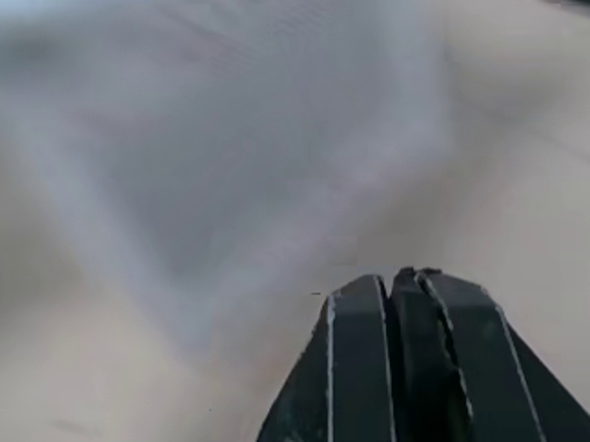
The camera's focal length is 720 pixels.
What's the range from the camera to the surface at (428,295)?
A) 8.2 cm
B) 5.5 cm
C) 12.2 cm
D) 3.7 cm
A)

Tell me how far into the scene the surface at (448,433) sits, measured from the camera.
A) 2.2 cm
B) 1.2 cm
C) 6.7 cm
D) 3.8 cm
C)

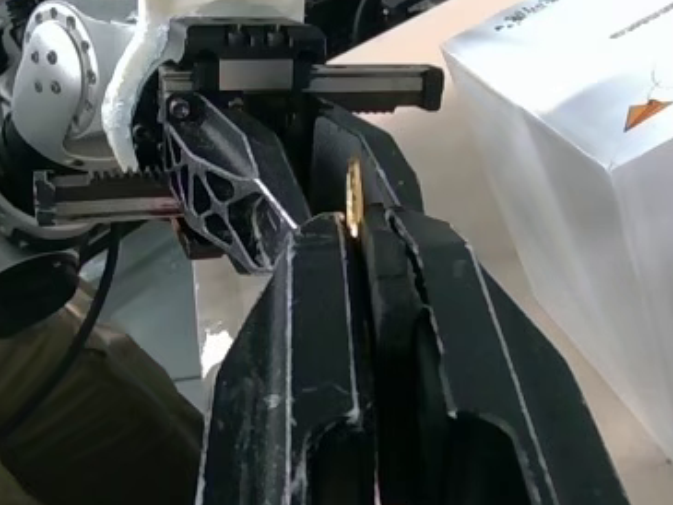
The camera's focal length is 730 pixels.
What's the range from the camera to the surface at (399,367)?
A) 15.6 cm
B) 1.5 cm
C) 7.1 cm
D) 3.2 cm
C)

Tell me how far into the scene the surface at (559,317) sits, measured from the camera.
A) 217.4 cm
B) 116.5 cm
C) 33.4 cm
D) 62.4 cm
C)

